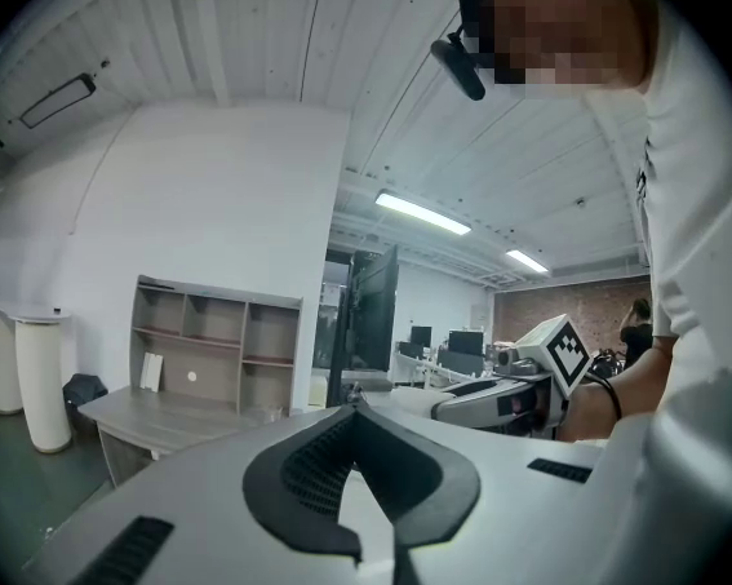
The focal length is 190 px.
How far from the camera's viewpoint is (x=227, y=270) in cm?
91.6

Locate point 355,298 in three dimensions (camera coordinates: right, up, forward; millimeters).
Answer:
(-77, -48, 1445)

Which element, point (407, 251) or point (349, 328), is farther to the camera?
point (407, 251)

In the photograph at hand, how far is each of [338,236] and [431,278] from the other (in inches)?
90.38

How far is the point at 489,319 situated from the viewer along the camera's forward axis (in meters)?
4.789

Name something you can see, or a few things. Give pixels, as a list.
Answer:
- desk (156,420)

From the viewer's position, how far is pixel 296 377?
968 mm

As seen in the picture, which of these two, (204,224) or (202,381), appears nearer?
(202,381)

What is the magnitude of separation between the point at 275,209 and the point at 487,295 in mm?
5607

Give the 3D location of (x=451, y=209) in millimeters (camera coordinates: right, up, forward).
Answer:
(1211, 1179, 2581)

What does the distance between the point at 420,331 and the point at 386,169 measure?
8.686 ft

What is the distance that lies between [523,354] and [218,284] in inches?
47.73

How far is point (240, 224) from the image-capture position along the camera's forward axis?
38.07 inches

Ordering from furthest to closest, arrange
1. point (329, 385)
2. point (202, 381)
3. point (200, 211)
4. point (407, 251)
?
1. point (407, 251)
2. point (329, 385)
3. point (200, 211)
4. point (202, 381)

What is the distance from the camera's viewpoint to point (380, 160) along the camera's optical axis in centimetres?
191.7

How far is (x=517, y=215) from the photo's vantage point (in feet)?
7.668

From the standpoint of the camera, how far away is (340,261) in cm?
376.7

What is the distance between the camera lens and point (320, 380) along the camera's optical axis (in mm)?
1894
